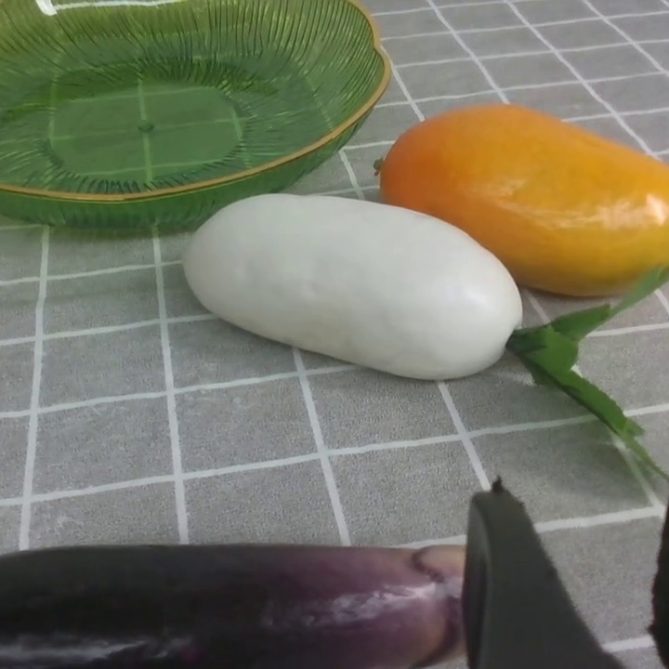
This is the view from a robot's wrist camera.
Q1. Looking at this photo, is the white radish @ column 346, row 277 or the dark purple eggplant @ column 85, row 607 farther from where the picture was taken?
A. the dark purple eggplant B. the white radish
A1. B. the white radish

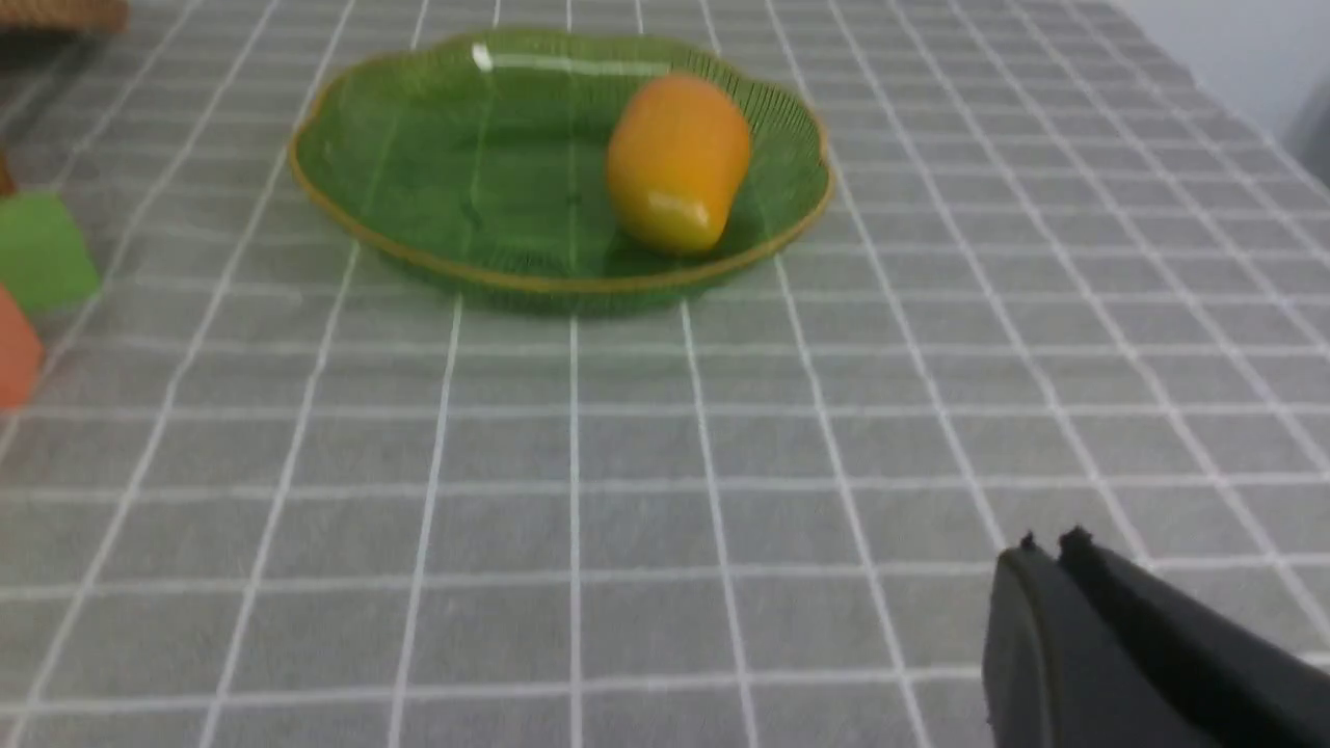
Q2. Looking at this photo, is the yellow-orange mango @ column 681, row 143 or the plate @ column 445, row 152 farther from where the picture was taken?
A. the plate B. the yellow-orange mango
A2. A. the plate

